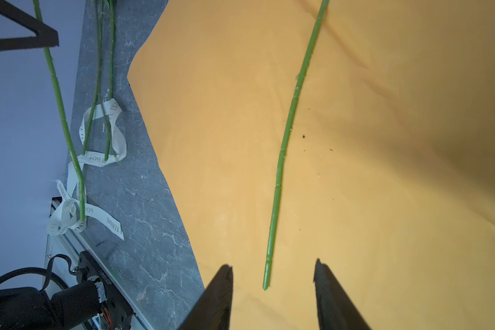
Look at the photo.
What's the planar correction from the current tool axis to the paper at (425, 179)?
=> 0.115m right / 0.005m up
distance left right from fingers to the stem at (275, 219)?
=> 0.004m right
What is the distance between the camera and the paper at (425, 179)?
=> Roughly 0.154m
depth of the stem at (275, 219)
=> Roughly 0.214m
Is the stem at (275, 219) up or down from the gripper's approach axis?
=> Down
